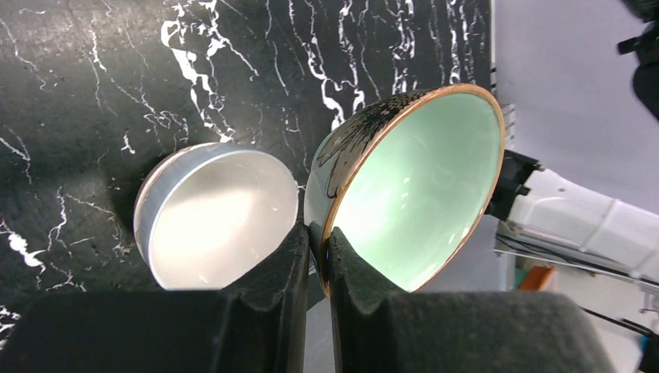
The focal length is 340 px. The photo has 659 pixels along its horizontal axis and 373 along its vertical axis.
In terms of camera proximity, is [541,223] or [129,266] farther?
[541,223]

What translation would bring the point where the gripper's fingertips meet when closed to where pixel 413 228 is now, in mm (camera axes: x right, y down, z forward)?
(55, 5, 48)

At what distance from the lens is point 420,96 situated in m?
0.127

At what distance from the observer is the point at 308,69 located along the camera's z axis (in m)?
0.364

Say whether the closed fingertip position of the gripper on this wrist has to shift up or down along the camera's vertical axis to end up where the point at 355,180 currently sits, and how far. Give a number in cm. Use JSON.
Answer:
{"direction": "up", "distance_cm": 2.2}

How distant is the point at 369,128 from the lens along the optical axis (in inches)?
5.05

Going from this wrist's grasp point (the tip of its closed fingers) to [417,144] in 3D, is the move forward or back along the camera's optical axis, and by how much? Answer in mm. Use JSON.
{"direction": "forward", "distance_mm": 31}

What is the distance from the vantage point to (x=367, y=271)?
0.299 ft

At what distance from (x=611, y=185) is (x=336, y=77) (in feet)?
1.865

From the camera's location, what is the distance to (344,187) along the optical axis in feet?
0.401

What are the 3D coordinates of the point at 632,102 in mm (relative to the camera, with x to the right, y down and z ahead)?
(497, -140, 534)

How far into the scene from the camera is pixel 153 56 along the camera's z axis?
269 mm

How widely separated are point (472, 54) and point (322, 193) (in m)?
0.541

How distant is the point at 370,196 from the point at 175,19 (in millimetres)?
225

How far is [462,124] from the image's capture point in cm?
16.9

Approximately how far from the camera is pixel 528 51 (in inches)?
23.91

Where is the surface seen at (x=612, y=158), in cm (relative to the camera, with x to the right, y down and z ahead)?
(51.2, -5.5, 58.7)

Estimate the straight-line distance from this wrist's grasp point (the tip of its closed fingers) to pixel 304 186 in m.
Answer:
0.242

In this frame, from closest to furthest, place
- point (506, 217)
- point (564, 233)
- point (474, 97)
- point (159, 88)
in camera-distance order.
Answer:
point (474, 97) → point (159, 88) → point (564, 233) → point (506, 217)

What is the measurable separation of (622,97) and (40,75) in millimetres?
752

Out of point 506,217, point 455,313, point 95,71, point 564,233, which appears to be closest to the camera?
point 455,313

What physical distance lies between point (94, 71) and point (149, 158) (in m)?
0.075

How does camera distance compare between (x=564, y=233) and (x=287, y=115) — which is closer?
(x=287, y=115)

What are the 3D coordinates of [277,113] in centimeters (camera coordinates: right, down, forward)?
(-4.8, -7.9, 35.0)

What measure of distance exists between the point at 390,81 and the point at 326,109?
0.380 feet

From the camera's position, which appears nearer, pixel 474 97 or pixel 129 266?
pixel 474 97

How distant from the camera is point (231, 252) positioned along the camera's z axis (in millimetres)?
284
